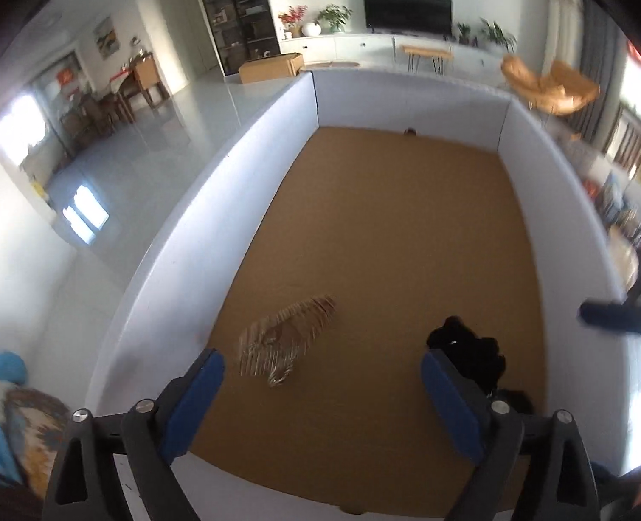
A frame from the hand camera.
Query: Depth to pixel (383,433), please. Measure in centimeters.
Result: Close to 14.2 centimeters.
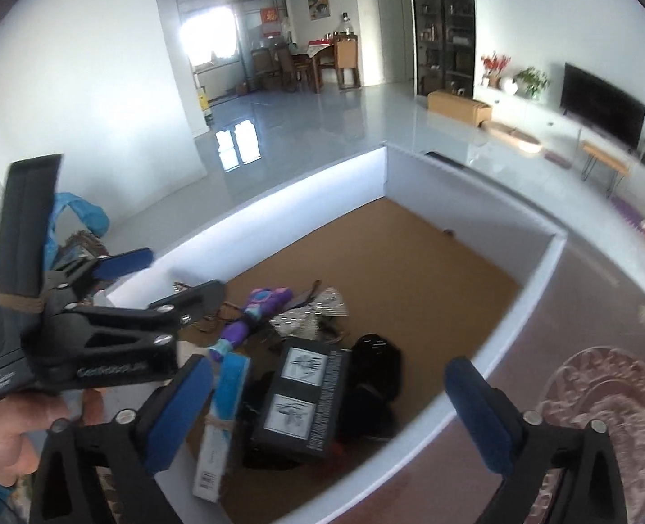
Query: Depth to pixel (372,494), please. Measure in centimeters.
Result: Close to 16.6 centimeters.
